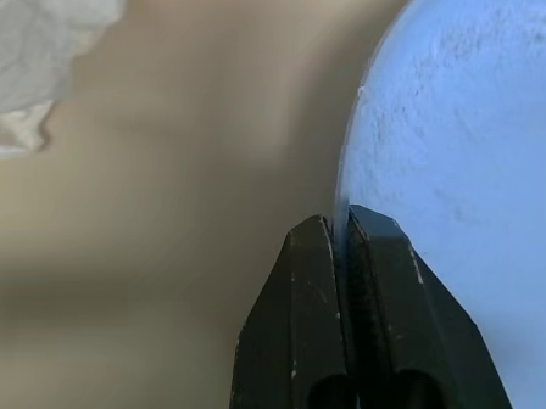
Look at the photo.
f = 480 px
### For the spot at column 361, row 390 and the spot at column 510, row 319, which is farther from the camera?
spot at column 510, row 319

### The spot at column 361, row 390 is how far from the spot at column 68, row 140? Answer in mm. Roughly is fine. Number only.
86

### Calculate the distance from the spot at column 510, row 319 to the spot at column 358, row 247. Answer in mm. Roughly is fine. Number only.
63

